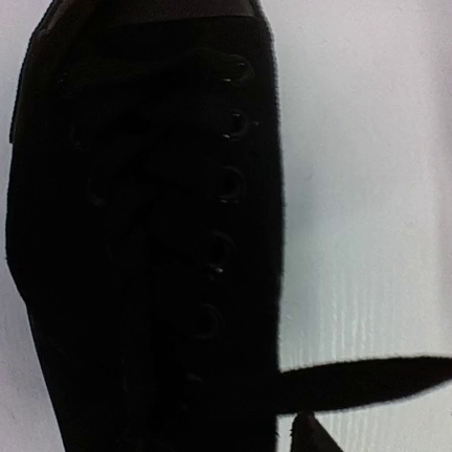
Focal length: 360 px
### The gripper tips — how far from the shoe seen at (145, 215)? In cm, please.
6.3 centimeters

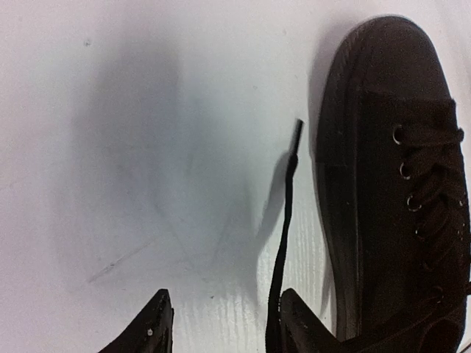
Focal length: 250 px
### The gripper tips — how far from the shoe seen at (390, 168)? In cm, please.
8.9 centimeters

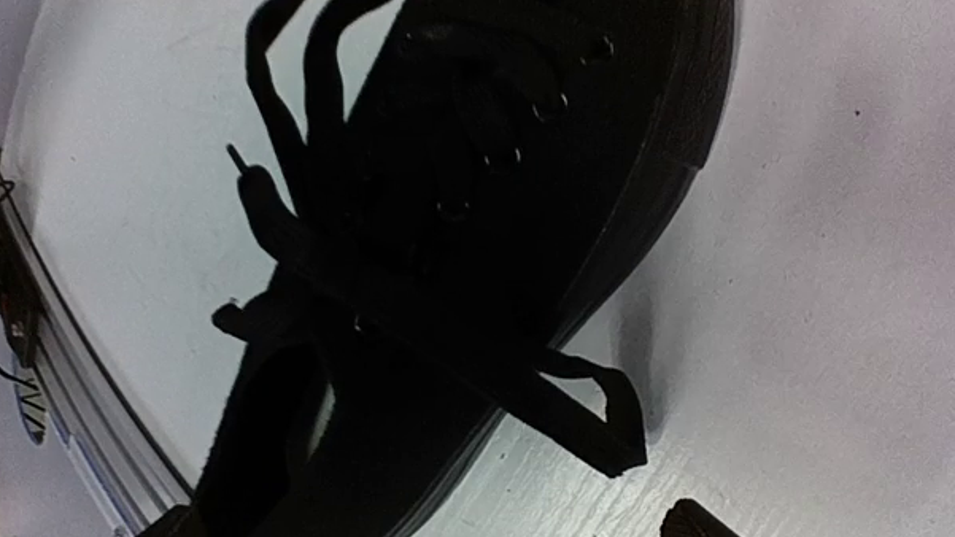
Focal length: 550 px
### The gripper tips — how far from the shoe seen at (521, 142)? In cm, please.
8.4 centimeters

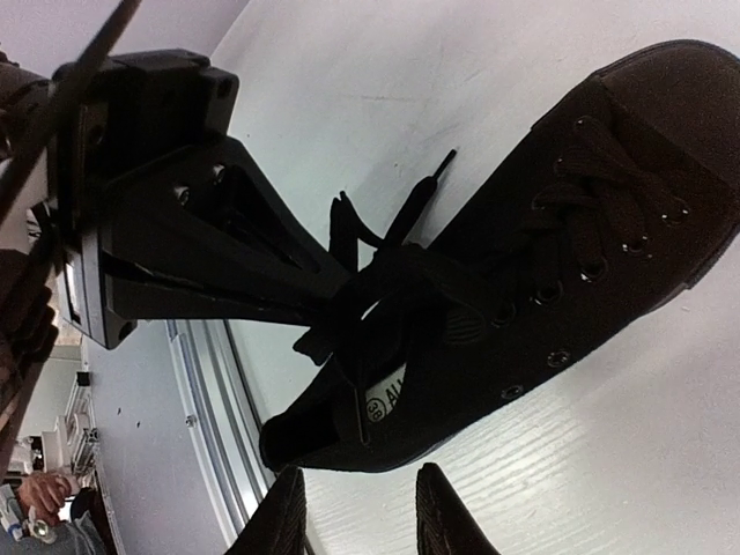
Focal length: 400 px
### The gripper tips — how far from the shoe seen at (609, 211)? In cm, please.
10.4 centimeters

